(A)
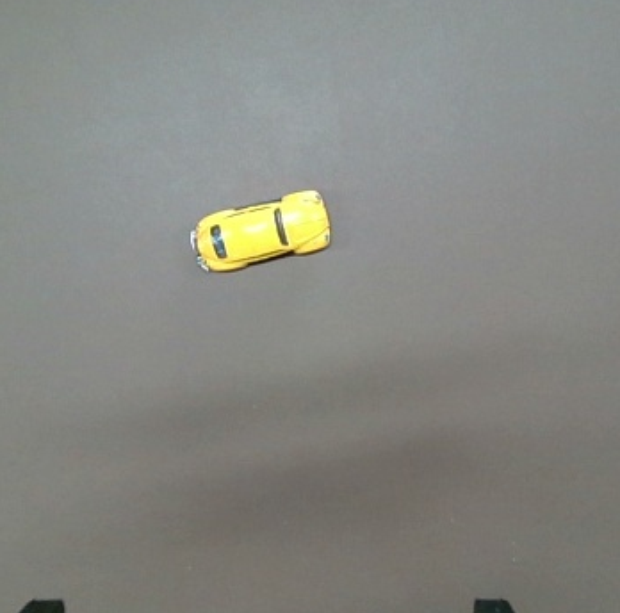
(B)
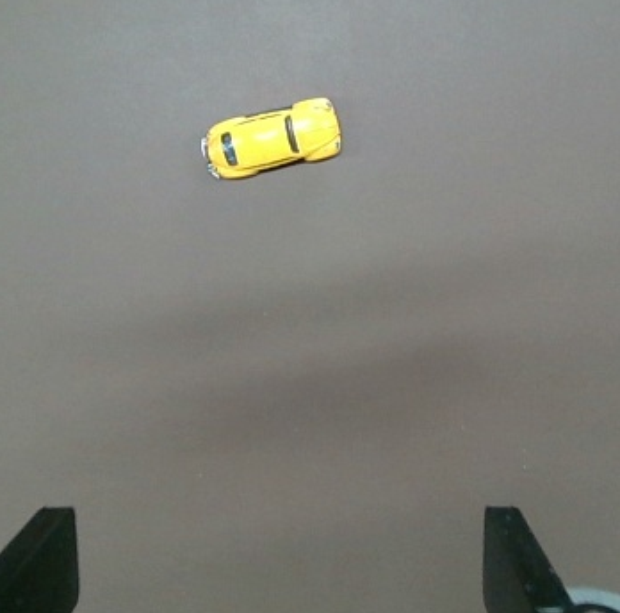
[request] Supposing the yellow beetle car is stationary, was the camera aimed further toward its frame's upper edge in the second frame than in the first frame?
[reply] no
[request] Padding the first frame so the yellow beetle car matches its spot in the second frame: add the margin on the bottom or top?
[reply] bottom
